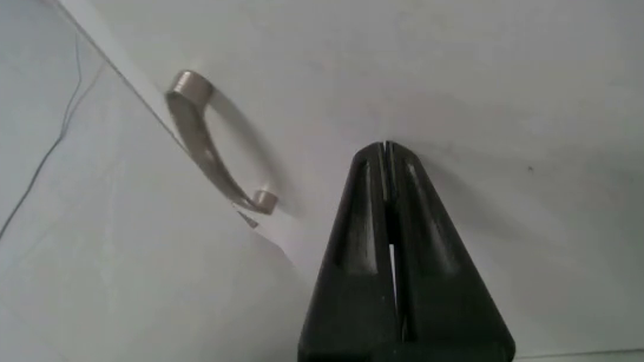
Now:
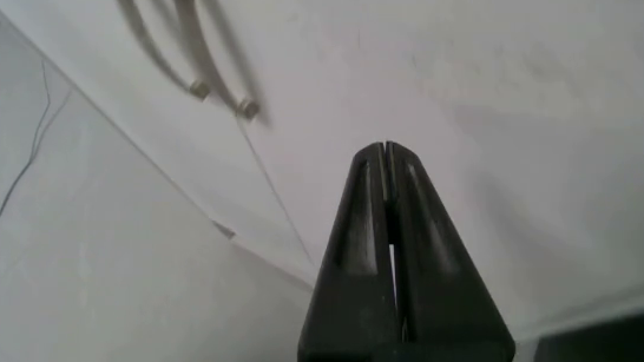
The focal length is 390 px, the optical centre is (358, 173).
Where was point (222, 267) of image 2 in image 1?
[242, 258]
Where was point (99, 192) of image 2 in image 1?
[124, 175]
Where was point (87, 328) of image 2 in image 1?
[107, 309]
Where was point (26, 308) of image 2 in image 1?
[50, 285]
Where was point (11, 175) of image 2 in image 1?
[40, 152]
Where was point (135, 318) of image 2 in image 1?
[154, 303]
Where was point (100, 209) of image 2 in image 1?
[125, 191]
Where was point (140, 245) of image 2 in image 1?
[162, 231]
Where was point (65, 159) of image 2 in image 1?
[92, 139]
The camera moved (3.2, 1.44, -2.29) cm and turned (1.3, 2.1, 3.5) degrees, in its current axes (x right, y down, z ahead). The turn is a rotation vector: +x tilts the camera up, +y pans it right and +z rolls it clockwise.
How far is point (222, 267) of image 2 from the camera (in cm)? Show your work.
In image 1: (242, 258)
Lens distortion: small
Corrected for the turn = (242, 258) rotated by (-1.3, -2.1, -3.5) degrees = (231, 276)
Disparity in x = 231 - 222 = 9 px, too small to triangulate
Estimated depth ≈ 94.8 cm
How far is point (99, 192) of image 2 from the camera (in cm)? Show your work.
In image 1: (124, 175)
Lens distortion: small
Corrected for the turn = (124, 175) rotated by (-1.3, -2.1, -3.5) degrees = (105, 199)
Disparity in y = 199 - 192 = 7 px, too small to triangulate
Estimated depth ≈ 106.1 cm
